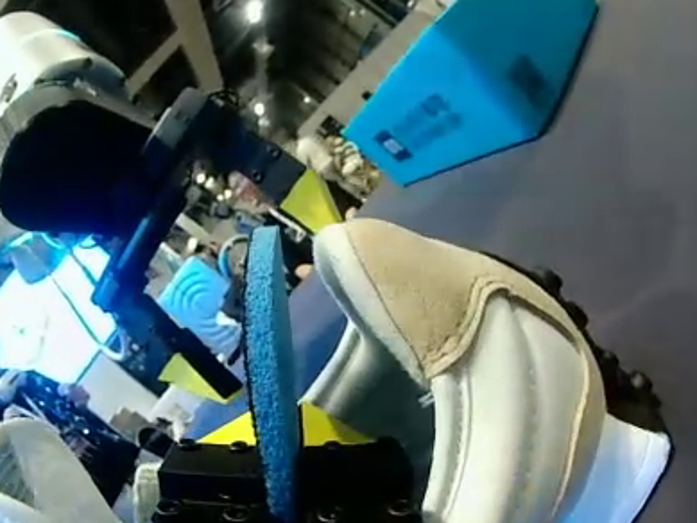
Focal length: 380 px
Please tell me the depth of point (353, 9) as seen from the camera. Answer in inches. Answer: ~253.9in
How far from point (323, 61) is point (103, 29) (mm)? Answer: ~4484mm
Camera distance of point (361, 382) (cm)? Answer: ~11.6cm
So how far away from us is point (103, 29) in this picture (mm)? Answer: ~4298mm
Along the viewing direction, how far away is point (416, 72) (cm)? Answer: ~35.5cm
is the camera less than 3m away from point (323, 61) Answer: No
